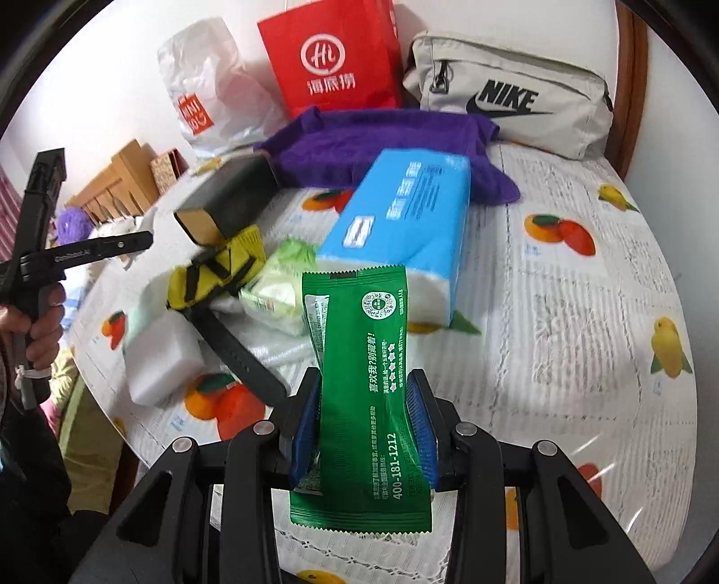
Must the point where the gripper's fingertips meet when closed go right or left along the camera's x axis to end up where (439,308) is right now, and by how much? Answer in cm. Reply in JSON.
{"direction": "right", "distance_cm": 4.7}

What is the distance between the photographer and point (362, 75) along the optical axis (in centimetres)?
36.5

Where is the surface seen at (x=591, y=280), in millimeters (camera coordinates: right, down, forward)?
(205, -23, 190)

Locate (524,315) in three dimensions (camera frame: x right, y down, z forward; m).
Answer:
(0.120, 0.008, 0.185)

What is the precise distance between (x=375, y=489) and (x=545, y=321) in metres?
0.172

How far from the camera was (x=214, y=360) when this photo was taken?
0.208 meters

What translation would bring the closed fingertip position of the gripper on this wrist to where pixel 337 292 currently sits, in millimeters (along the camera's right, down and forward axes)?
(-15, -43, 5)

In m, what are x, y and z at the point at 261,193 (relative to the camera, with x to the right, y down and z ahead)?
(-0.129, -0.138, 0.306)

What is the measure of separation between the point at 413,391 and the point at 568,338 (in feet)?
0.492

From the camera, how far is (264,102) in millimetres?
431

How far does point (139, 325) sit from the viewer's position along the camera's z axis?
24.8 centimetres

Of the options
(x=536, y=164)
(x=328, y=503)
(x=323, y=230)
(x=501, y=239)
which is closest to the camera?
(x=328, y=503)

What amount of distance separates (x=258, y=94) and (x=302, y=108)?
10.3 centimetres

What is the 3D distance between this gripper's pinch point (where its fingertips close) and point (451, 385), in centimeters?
6.8

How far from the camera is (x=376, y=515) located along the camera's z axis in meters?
0.076

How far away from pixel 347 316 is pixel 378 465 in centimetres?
6.6

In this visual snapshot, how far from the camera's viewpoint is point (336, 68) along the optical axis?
1.179 ft

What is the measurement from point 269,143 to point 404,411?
0.466 meters

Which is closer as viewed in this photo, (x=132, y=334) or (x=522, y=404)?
(x=522, y=404)

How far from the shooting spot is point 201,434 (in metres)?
0.172

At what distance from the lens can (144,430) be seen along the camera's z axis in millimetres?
176

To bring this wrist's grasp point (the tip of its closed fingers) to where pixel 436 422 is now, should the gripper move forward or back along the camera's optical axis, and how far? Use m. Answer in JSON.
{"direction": "back", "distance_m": 0.051}

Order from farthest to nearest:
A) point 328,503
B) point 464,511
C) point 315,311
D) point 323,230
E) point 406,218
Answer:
point 323,230, point 406,218, point 315,311, point 328,503, point 464,511

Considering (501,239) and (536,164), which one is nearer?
(501,239)

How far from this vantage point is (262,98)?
1.387 ft

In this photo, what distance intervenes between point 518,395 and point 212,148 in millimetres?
694

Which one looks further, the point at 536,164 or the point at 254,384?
the point at 536,164
